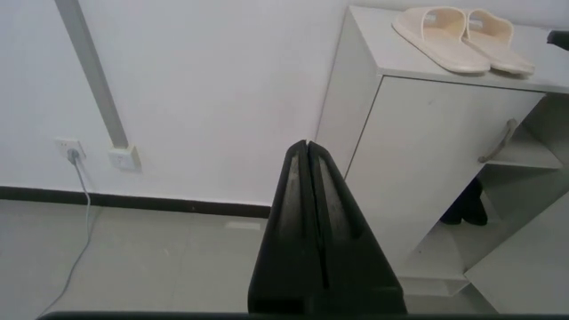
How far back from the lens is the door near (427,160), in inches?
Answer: 14 inches
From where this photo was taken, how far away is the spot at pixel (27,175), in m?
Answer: 0.69 meters
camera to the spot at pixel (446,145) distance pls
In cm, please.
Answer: 34 centimeters
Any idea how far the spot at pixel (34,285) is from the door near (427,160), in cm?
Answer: 80 centimeters
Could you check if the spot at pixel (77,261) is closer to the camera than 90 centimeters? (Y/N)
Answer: Y
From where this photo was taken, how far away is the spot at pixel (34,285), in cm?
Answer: 62 centimeters
